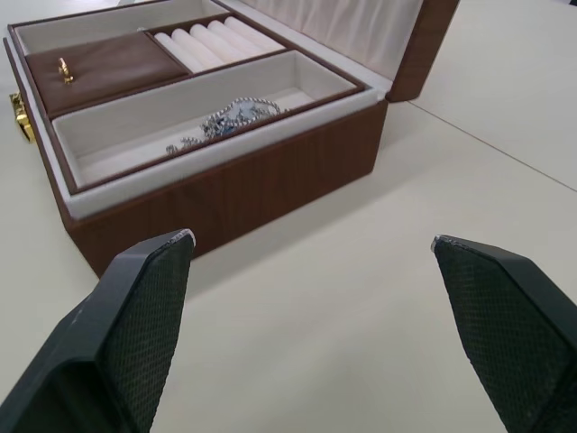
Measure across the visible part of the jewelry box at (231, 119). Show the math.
Actual size ≈ 19.2 cm
Opposite edges: (40, 152), (421, 88)
Apparent size = √((421 − 40)² + (152 − 88)²) = 386 px
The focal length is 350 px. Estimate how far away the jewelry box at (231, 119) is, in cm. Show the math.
Depth = focal length × actual size ÷ apparent size = 350 × 19.2 ÷ 386 = 17.4 cm
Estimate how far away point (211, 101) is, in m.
0.218
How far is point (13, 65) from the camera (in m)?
0.210
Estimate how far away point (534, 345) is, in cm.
6.3
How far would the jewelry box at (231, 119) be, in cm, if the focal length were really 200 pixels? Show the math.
Depth = focal length × actual size ÷ apparent size = 200 × 19.2 ÷ 386 = 9.9 cm
